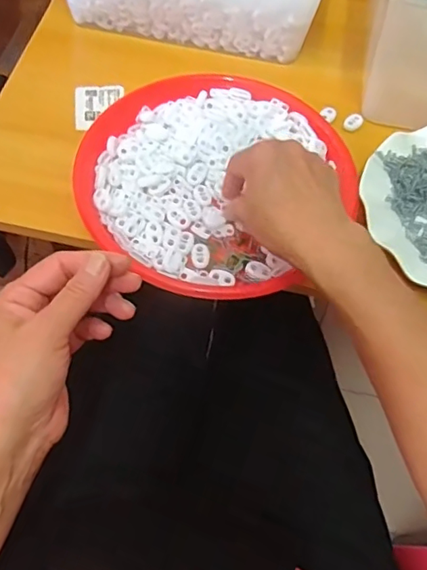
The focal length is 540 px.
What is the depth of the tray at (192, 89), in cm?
47.9
